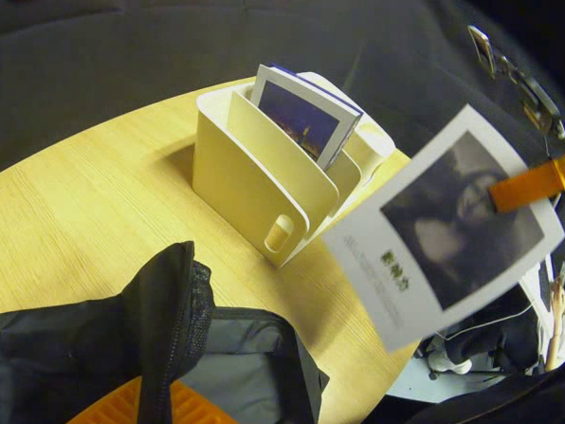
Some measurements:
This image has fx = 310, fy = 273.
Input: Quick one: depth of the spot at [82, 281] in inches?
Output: Roughly 13.2 inches from the viewpoint.
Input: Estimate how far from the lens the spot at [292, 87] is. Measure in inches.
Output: It's about 16.2 inches away.
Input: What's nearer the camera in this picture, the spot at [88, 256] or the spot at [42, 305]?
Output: It looks like the spot at [42, 305] is nearer.
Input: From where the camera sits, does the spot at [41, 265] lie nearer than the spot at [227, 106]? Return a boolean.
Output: True
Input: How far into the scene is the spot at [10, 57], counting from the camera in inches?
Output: Estimated at 10.5 inches.
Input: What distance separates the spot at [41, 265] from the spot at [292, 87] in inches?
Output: 18.5 inches or so.
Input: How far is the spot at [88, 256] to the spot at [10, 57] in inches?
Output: They're about 15.3 inches apart.
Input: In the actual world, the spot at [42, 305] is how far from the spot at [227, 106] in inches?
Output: Around 17.2 inches, point to point.
